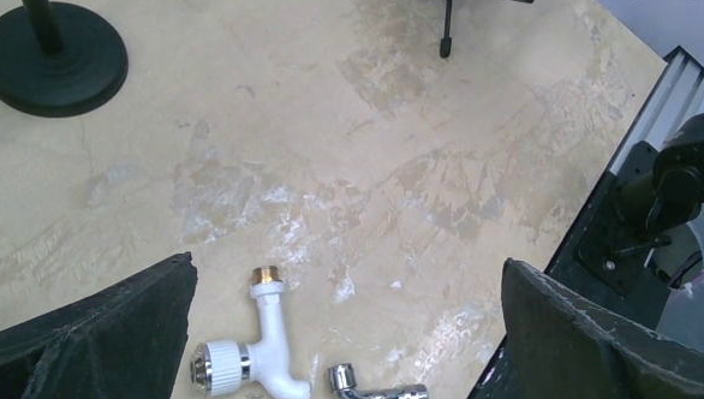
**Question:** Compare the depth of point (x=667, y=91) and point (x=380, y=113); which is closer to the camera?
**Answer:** point (x=380, y=113)

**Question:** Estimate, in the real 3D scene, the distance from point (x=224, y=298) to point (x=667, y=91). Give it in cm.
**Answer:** 61.7 centimeters

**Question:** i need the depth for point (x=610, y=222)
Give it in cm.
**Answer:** 54.0 centimeters

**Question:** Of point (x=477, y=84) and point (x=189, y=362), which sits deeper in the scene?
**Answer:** point (x=477, y=84)

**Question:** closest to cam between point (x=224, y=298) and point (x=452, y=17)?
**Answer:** point (x=224, y=298)

